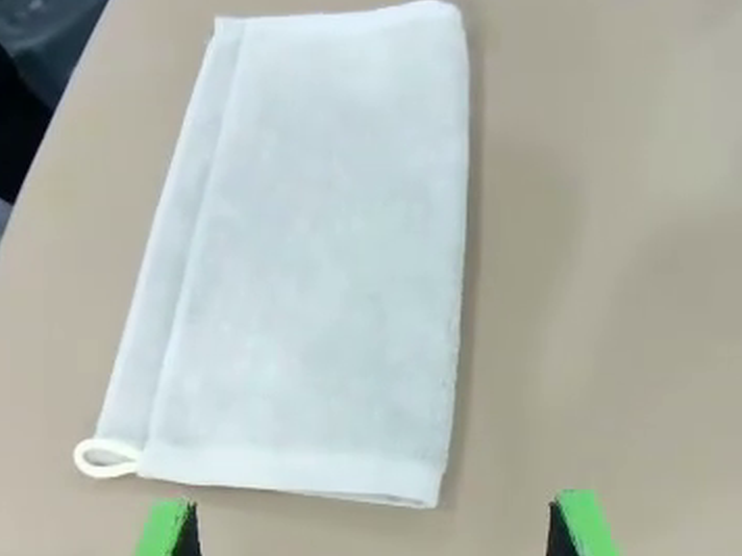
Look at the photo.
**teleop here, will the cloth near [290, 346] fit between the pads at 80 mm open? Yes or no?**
no

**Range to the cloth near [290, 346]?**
The distance from the camera to the cloth near [290, 346] is 16.1 in.

